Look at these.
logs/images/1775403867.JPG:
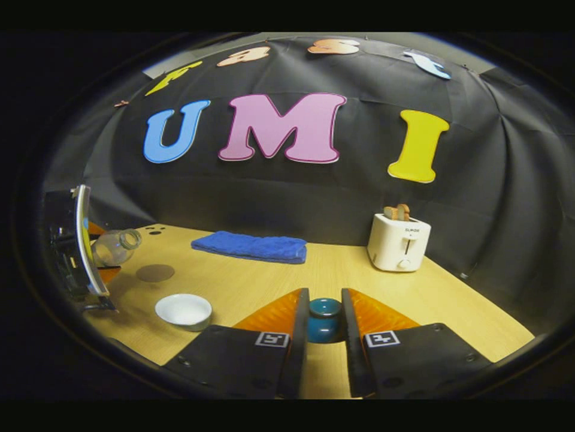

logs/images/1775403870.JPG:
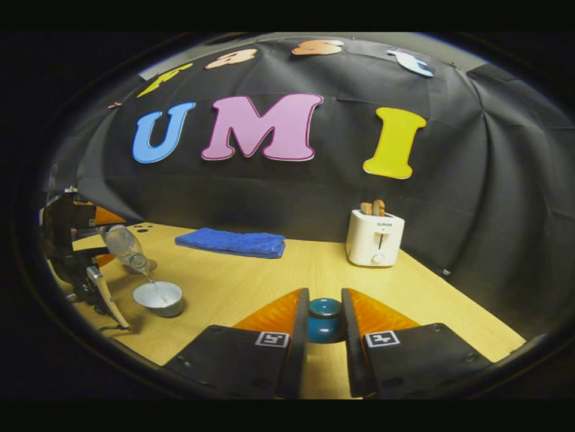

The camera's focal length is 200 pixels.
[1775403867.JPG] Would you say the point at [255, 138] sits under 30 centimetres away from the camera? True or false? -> False
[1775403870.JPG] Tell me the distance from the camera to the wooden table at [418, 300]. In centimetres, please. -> 26.3 centimetres
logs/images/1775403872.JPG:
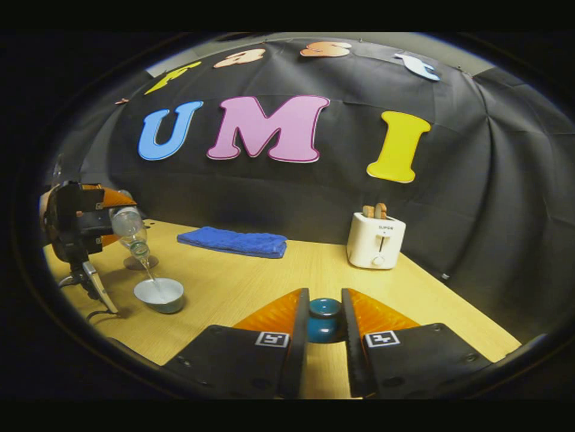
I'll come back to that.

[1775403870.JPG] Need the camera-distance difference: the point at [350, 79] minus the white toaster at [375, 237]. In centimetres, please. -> 8.4 centimetres
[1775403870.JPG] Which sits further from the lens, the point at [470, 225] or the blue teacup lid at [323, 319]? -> The point at [470, 225]
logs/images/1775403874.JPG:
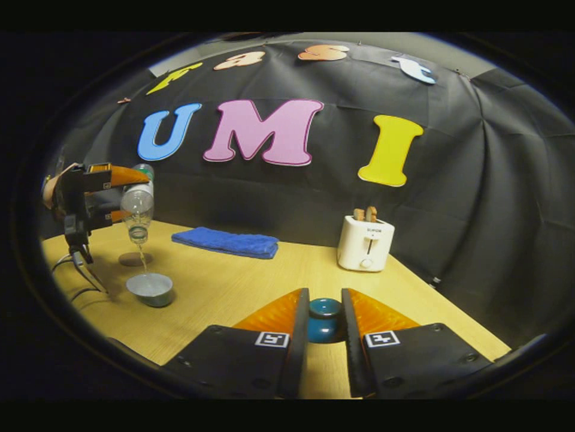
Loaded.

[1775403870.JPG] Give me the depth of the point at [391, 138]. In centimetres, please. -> 51.5 centimetres
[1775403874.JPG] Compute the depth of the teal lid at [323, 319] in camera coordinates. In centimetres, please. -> 11.0 centimetres
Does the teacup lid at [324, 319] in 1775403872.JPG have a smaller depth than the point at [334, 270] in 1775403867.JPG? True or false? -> True
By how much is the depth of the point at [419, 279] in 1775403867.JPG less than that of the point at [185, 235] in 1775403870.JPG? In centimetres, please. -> 24.3 centimetres
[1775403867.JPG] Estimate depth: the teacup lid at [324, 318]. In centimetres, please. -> 11.0 centimetres
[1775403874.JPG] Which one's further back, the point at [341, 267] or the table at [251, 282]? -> The point at [341, 267]
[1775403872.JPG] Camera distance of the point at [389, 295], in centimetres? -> 31.1 centimetres
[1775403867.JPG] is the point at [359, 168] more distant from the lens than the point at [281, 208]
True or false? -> False
